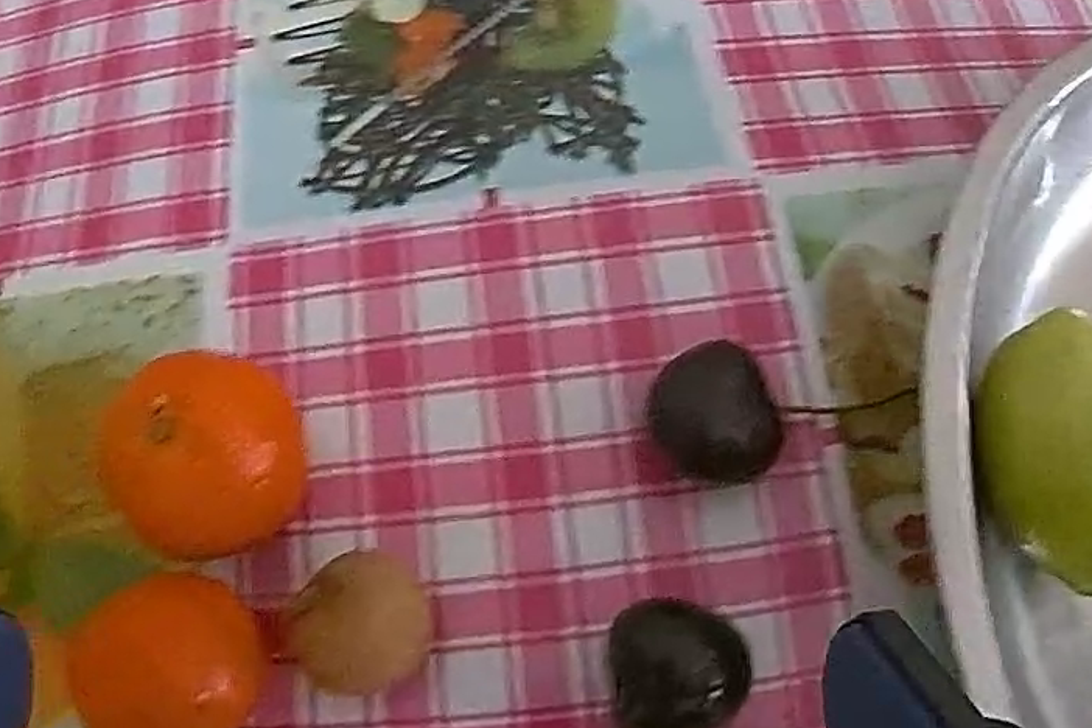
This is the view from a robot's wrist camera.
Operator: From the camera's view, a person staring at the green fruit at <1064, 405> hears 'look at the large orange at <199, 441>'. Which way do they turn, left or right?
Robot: Left
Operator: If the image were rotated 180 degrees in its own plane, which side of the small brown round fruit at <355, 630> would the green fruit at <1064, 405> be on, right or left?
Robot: Left
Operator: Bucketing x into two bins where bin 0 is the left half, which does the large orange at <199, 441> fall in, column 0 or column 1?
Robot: Column 0
